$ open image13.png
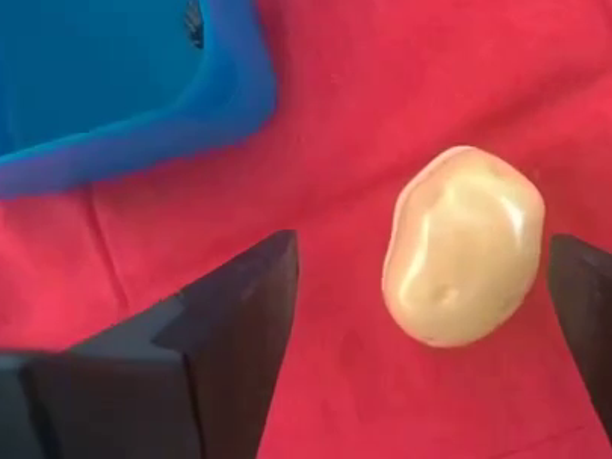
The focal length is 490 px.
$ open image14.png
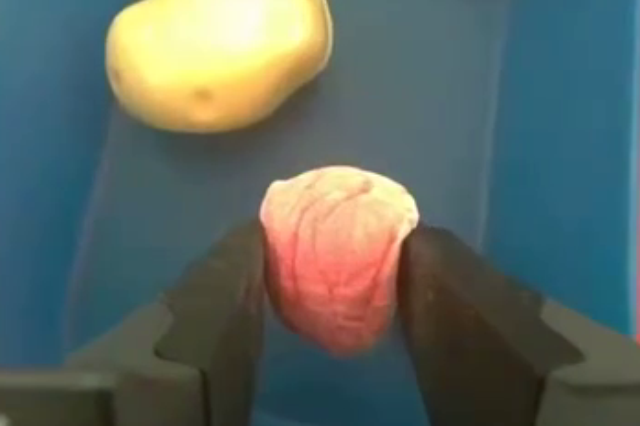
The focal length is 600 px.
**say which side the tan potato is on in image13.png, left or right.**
right

